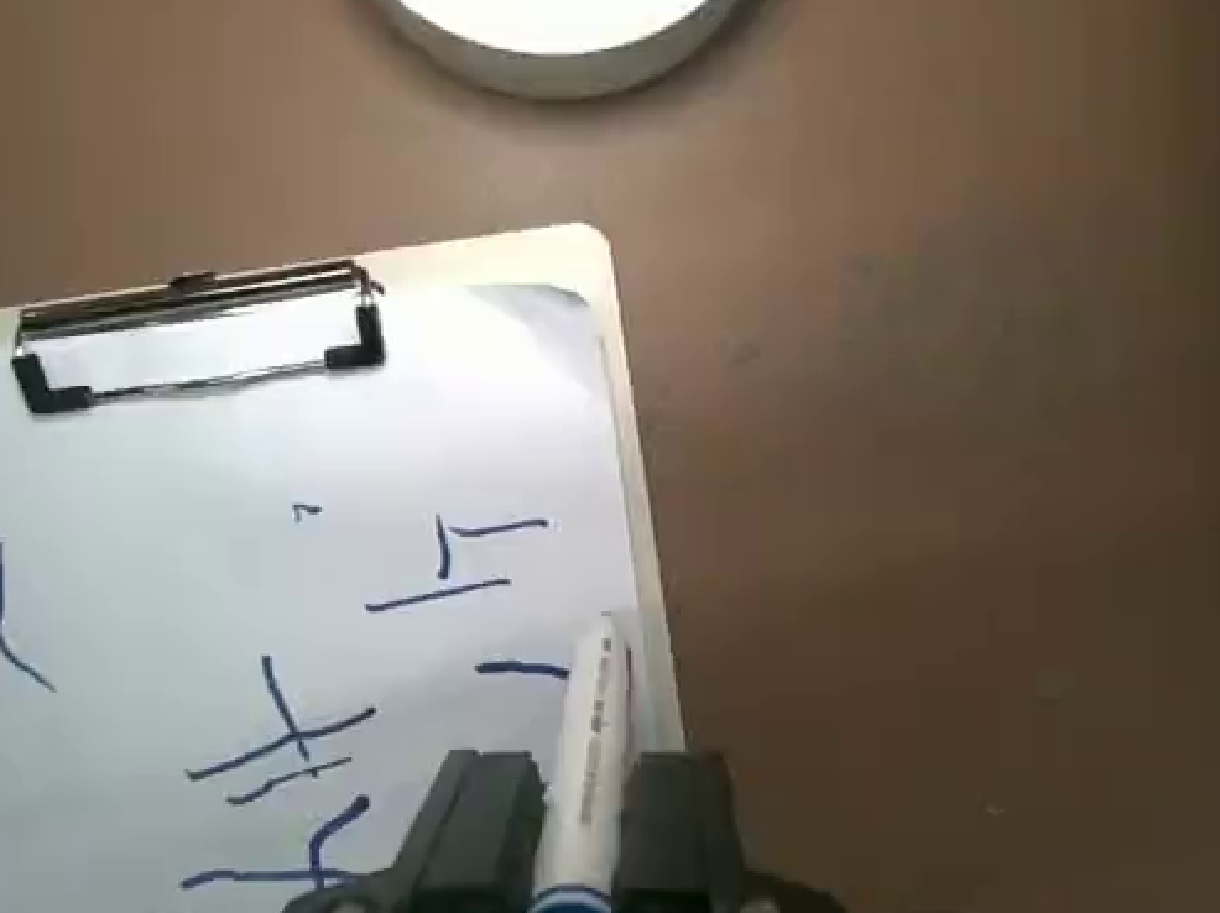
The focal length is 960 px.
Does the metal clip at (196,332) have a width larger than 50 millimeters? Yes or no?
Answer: No.
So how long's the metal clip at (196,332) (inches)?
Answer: Roughly 3.8 inches.
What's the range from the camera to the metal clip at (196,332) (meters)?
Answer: Roughly 0.253 meters.
